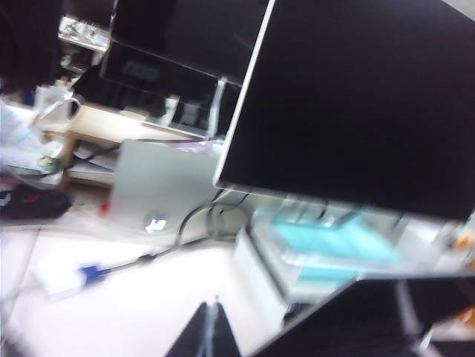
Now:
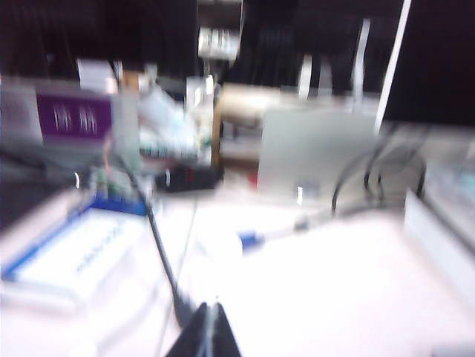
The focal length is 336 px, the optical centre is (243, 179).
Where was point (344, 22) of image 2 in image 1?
[206, 72]
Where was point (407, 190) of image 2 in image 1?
[241, 224]
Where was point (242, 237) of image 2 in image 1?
[86, 271]
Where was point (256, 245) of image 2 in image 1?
[98, 280]
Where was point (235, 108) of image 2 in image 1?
[92, 133]
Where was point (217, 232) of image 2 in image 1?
[58, 264]
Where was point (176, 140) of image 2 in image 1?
[18, 153]
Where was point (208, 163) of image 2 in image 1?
[56, 185]
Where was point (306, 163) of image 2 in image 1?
[159, 195]
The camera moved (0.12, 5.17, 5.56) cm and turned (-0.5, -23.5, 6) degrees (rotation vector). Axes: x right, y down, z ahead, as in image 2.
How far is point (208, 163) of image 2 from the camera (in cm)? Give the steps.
In image 1: (56, 185)
Lens distortion: small
With the camera's turn undone = (56, 185) rotated by (0.5, 23.5, -6) degrees = (211, 192)
Disparity in y = 192 − 163 = 29 px
Pixels from centre = 192 − 179 = 13 px
Depth = (focal length × move down − pixels from centre × move ahead) / disparity = (336 × 5.17 − 13 × 5.56) / 29 = (1737.12 − 72.28) / 29 = 1664.84 / 29 = 57.4 cm
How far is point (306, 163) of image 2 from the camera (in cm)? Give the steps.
In image 1: (159, 195)
Lens distortion: small
With the camera's turn undone = (159, 195) rotated by (0.5, 23.5, -6) degrees = (301, 193)
Disparity in y = 193 − 163 = 30 px
Pixels from centre = 193 − 179 = 14 px
Depth = (focal length × move down − pixels from centre × move ahead) / disparity = (336 × 5.17 − 14 × 5.56) / 30 = (1737.12 − 77.84) / 30 = 1659.28 / 30 = 55.3 cm
